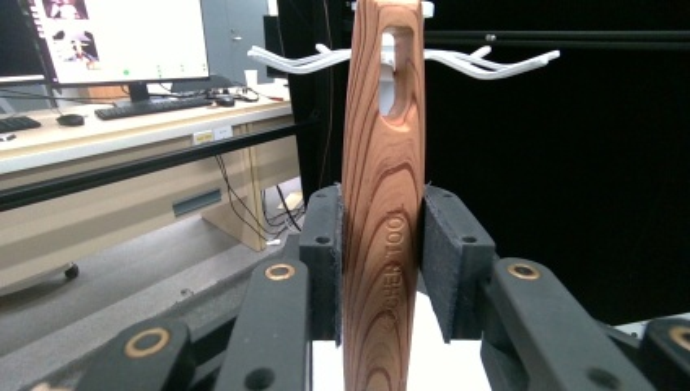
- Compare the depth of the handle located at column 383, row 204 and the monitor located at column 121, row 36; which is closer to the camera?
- The handle.
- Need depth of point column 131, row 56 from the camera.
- About 4.6 feet.
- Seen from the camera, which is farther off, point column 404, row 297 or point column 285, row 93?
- Point column 285, row 93.
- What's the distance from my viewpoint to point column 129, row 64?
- About 4.7 feet.
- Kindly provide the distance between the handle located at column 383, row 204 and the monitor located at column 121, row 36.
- About 5.5 feet.
